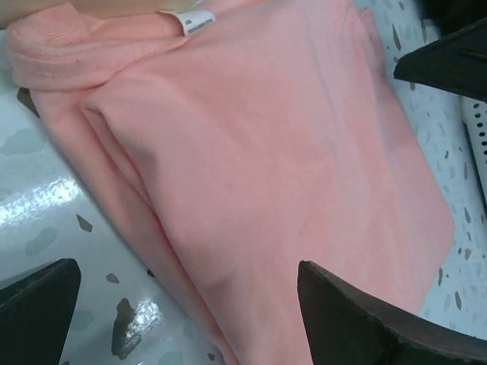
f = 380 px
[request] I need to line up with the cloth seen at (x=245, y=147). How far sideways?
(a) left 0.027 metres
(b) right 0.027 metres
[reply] b
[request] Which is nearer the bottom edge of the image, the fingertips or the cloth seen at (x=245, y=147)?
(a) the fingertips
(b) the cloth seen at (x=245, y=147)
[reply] a
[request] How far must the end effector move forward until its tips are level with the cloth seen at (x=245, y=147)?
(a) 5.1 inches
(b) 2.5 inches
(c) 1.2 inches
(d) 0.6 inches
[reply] b
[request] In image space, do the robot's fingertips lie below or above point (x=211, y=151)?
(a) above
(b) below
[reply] b
